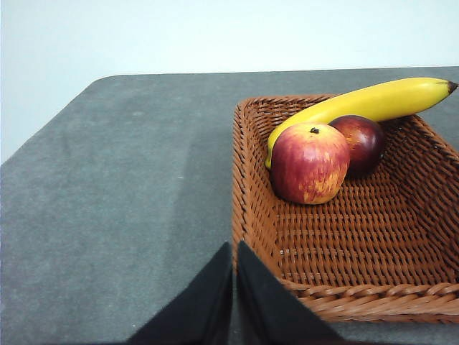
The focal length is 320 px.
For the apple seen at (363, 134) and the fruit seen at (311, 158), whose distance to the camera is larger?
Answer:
apple
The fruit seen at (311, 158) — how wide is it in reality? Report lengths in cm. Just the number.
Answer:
6.7
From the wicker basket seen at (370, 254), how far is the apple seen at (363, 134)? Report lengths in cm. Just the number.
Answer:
12.1
